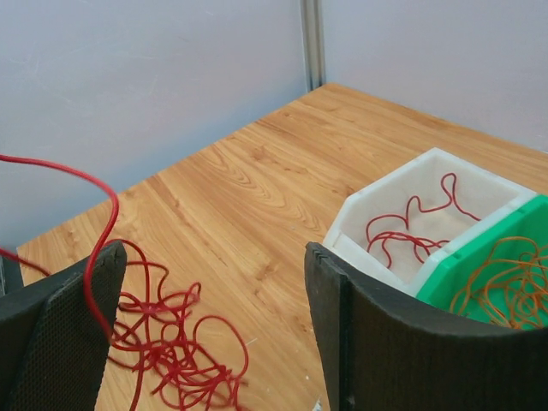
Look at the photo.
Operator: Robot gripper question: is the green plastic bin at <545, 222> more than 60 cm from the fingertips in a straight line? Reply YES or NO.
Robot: NO
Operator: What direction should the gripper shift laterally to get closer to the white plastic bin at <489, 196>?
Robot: right
